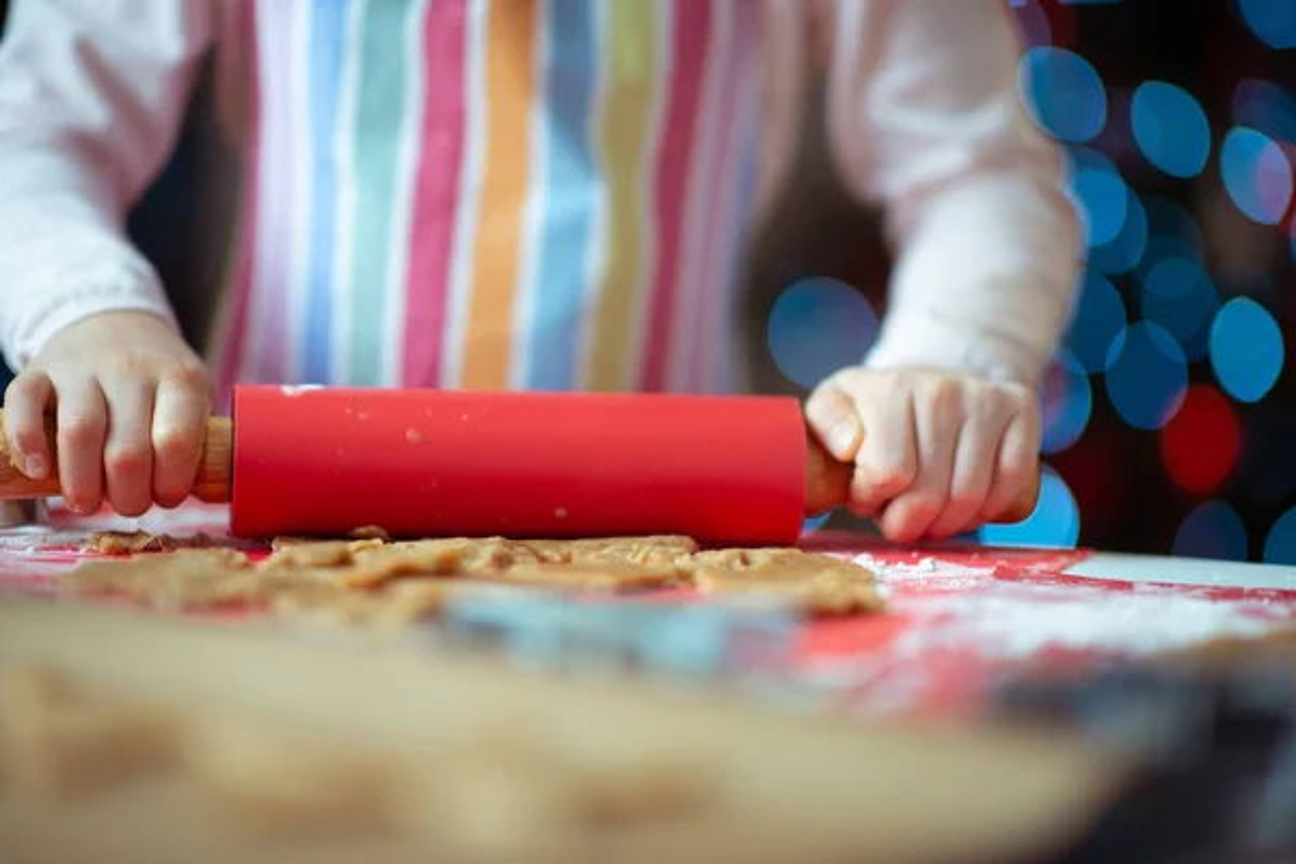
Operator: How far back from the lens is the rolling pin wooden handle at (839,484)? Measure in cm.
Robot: approximately 69.8 cm
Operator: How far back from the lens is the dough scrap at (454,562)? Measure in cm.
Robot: approximately 57.9 cm
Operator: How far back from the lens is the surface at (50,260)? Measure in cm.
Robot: approximately 75.2 cm
